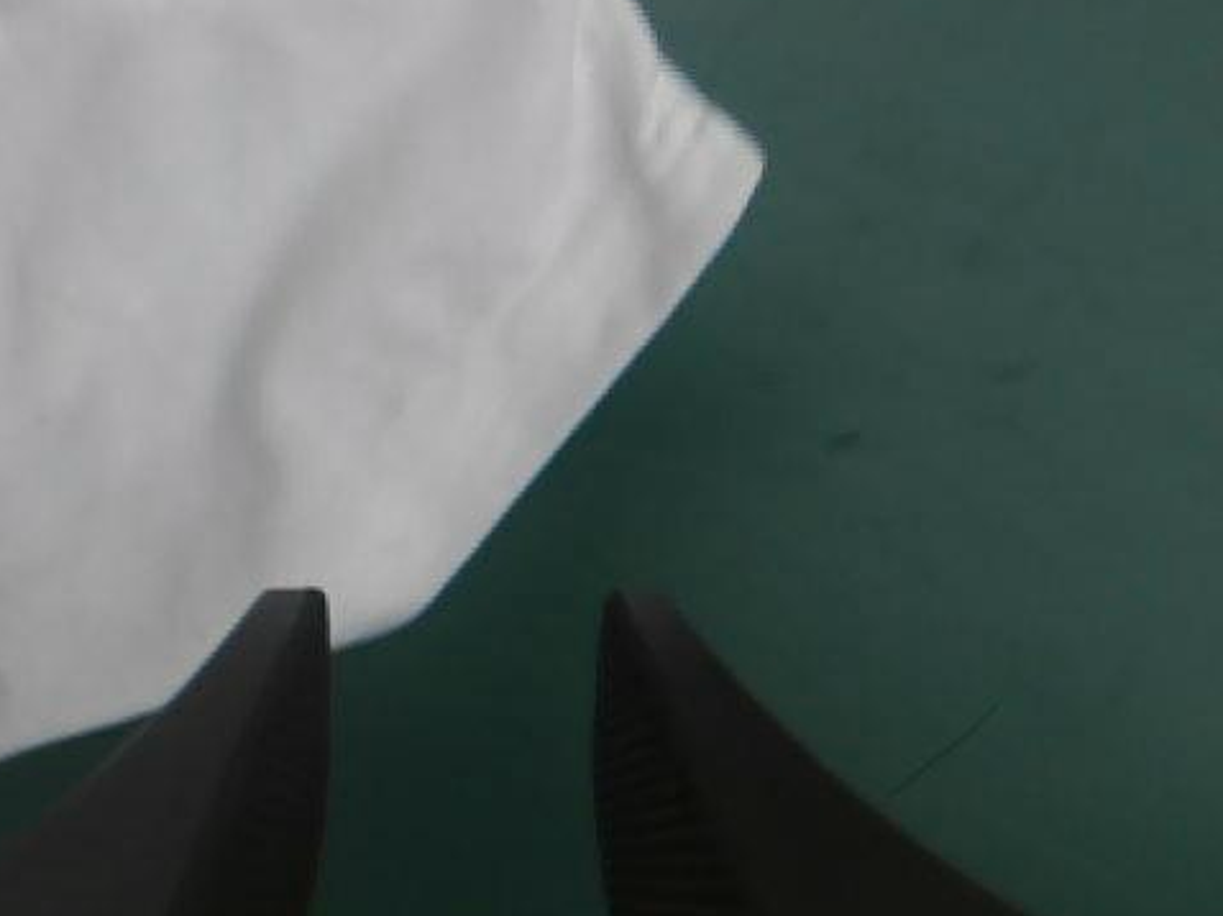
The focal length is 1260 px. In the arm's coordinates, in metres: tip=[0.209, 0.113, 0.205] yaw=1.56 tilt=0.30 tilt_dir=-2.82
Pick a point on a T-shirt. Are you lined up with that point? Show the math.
T-shirt: at (147, 257)
Where the gripper would land: (513, 469)
Offset right in the image ≈ -0.071 m
Offset up in the image ≈ 0.038 m
Image right, in the arm's axes = (cos(yaw), sin(yaw)) = (cos(1.56), sin(1.56)) = (0.011, 1.000)
Image up, in the arm's axes = (-sin(yaw), cos(yaw)) = (-1.000, 0.011)
Move = offset right × image right + offset up × image up = -0.071 × (0.011, 1.000) + 0.038 × (-1.000, 0.011) = (-0.039, -0.071) m
New position = tip + move = (0.209, 0.113) + (-0.039, -0.071) = (0.170, 0.042) m
Distance to move = √((-0.039)² + (-0.071)²) = 0.081 m
Lined up (within 0.02 m)? 0.081 ≥ 0.02, so no
